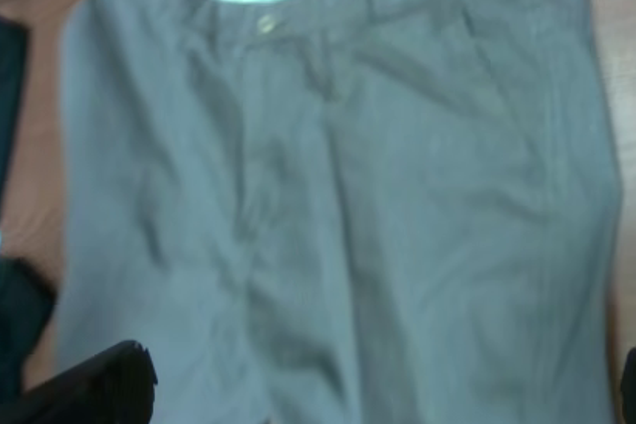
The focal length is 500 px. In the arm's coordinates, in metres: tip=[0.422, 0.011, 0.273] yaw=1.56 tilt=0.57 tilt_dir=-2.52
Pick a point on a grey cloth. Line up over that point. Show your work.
Grey cloth: at (345, 194)
Going straight down, the gripper lands at: (528, 244)
Error right in the image ~ -0.145 m
Error up in the image ~ 0.035 m
Image right, in the arm's axes = (cos(yaw), sin(yaw)) = (cos(1.56), sin(1.56)) = (0.011, 1.000)
Image up, in the arm's axes = (-sin(yaw), cos(yaw)) = (-1.000, 0.011)
Move = error right * image right + error up * image up = -0.145 * (0.011, 1.000) + 0.035 * (-1.000, 0.011) = (-0.037, -0.145) m
Target = tip + move = (0.422, 0.011) + (-0.037, -0.145) = (0.385, -0.134) m
Distance to move = sqrt((-0.037)**2 + (-0.145)**2) = 0.150 m
Lined up to begin with (within 0.02 m)? 0.150 >= 0.02, so no
